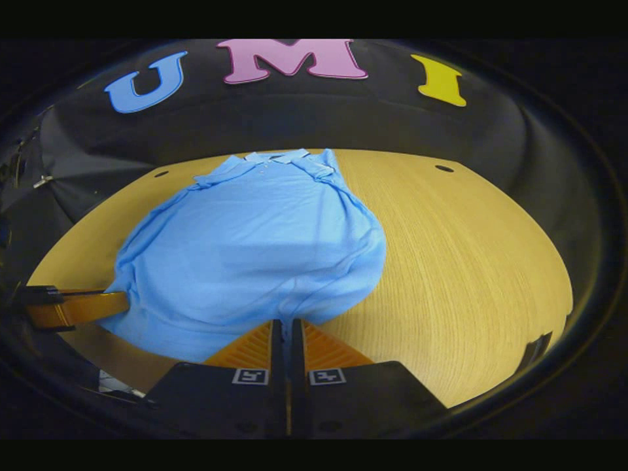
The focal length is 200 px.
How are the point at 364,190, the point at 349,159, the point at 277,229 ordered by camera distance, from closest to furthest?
1. the point at 277,229
2. the point at 364,190
3. the point at 349,159

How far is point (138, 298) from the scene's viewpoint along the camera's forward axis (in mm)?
143

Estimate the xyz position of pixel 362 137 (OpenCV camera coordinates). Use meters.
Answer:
(0.168, -0.362, 0.544)

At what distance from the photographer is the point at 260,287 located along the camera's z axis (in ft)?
0.575

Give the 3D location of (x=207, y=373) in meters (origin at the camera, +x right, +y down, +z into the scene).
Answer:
(-0.042, 0.065, 0.052)

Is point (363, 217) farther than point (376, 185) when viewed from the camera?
No

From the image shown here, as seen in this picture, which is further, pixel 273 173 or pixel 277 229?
pixel 273 173

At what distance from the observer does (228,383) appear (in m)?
0.049

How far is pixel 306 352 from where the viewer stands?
9.0 centimetres

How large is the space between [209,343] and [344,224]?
21.5cm

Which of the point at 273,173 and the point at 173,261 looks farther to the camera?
the point at 273,173

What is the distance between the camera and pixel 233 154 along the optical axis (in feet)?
1.995

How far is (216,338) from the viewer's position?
5.08 inches

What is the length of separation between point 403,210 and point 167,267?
13.39 inches

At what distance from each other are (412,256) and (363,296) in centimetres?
8.6

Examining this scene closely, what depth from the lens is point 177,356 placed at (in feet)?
0.345

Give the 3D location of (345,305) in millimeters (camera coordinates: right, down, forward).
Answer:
(28, 66, 159)

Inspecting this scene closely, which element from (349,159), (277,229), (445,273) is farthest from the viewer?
(349,159)

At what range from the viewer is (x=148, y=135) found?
0.426m

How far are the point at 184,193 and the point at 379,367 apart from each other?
448mm

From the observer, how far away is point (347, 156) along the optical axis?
51.3 centimetres

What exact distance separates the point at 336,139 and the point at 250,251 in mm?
532

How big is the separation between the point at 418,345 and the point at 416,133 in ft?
2.186
